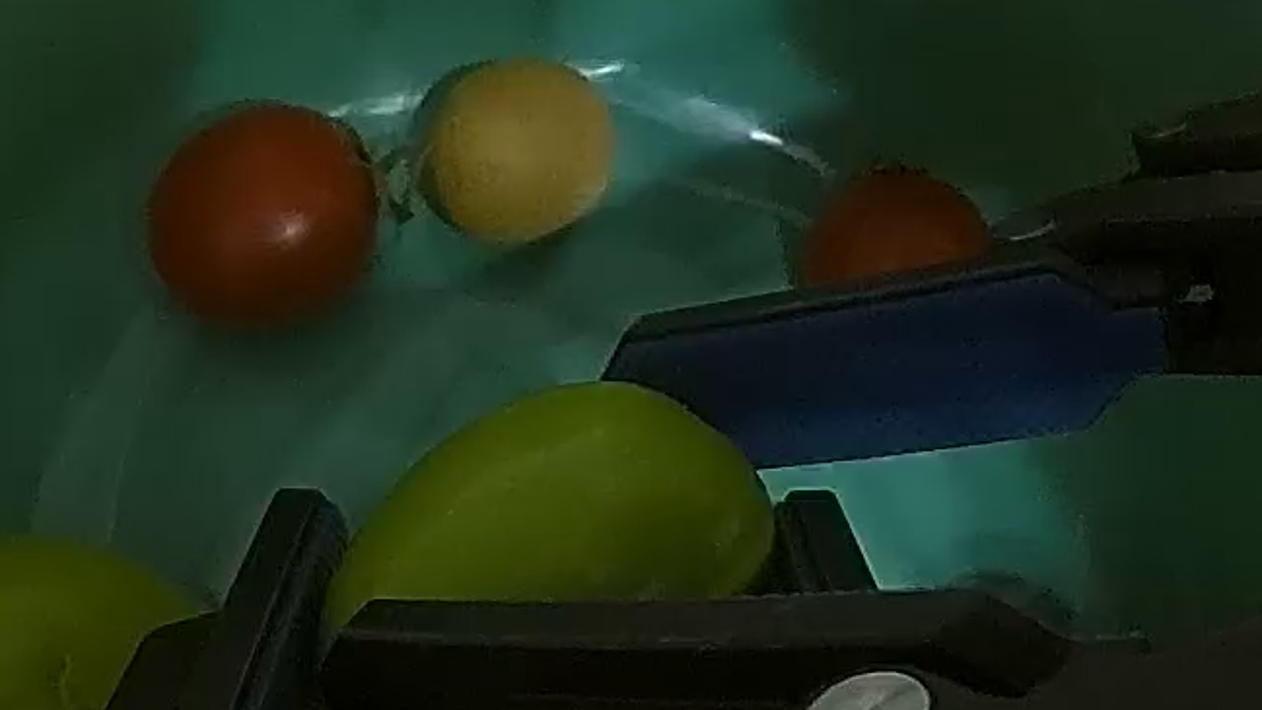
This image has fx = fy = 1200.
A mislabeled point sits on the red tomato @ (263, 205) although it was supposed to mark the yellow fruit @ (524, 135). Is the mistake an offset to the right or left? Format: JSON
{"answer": "left"}
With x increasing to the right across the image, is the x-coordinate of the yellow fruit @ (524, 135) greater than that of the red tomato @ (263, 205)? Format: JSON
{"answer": "yes"}
